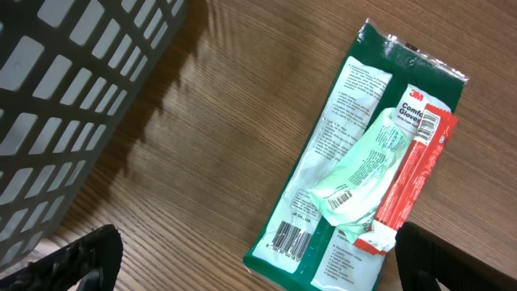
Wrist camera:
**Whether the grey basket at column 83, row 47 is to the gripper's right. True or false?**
False.

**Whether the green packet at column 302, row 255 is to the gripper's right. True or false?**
True.

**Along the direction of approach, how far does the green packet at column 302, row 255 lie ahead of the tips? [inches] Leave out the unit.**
4.8

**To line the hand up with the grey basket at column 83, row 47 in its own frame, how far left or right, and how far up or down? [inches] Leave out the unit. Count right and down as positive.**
[-4.5, -2.2]

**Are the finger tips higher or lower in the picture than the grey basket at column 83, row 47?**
Lower.

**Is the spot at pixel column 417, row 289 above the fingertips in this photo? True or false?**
False.

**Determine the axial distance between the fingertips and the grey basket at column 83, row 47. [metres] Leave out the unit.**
0.108

